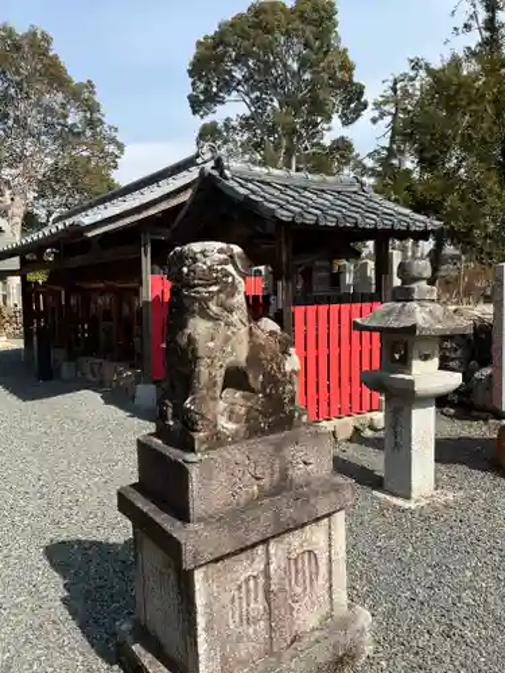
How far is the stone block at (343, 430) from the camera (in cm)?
691.0
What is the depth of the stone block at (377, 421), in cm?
730.9
